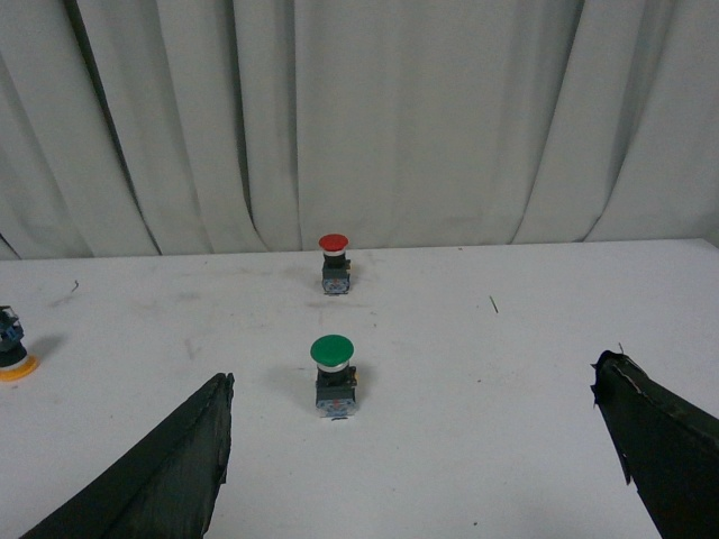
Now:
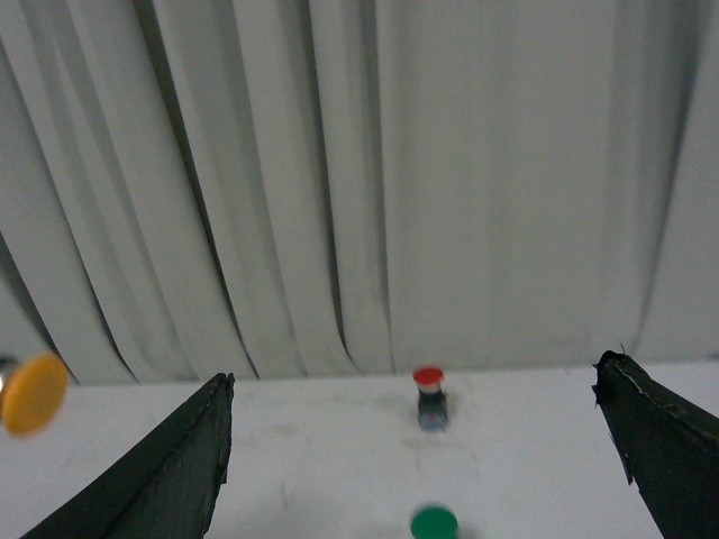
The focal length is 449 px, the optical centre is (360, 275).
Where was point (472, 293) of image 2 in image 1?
[379, 168]
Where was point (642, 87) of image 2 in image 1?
out of view
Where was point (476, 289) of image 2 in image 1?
[383, 164]
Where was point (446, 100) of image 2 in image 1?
out of view
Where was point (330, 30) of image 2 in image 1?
out of view
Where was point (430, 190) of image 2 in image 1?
[344, 54]
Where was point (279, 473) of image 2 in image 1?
[184, 331]
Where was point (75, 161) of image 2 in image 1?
out of view
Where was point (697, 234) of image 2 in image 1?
[579, 122]
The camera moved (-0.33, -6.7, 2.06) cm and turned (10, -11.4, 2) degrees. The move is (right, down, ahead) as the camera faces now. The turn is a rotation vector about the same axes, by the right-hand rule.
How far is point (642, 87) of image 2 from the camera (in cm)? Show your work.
Same point in image 1: out of view, so can't triangulate
Estimated depth: about 49.0 cm
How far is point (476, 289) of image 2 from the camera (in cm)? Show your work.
Same point in image 1: (383, 164)
Lens distortion: small
Corrected for the turn = (383, 164) rotated by (-10, 11.4, -2) degrees = (470, 240)
Shift in y = 240 - 289 = -49 px
Pixels from centre = 240 - 275 = -35 px
Depth = (focal length * move down - pixels from centre * move ahead) / shift = (449 * (-6.7) - (-35) * 2.06) / (-49) = (-3008.3 - (-72.1)) / (-49) = -2936.2 / (-49) = 59.9 cm
